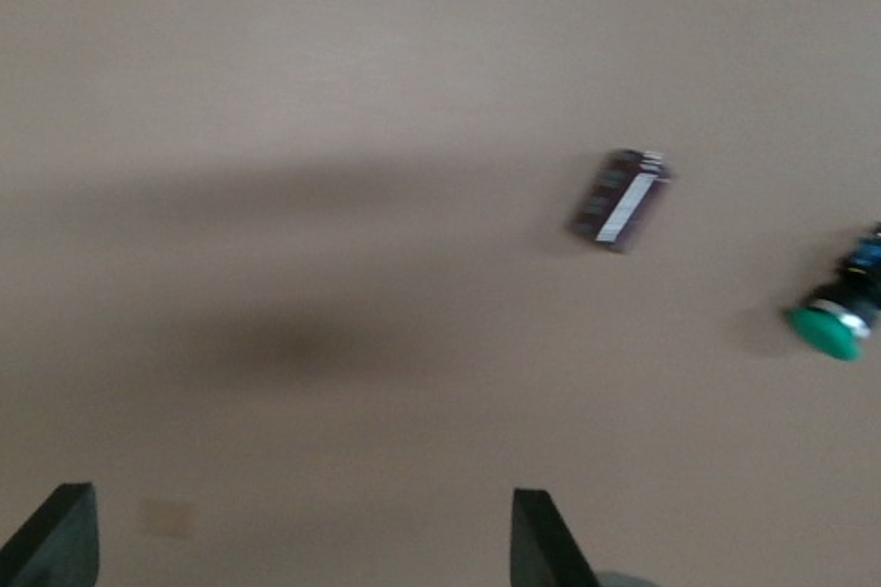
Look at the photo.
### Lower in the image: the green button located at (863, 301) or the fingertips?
the fingertips

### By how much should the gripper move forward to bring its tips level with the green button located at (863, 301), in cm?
~22.1 centimetres

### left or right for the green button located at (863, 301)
right

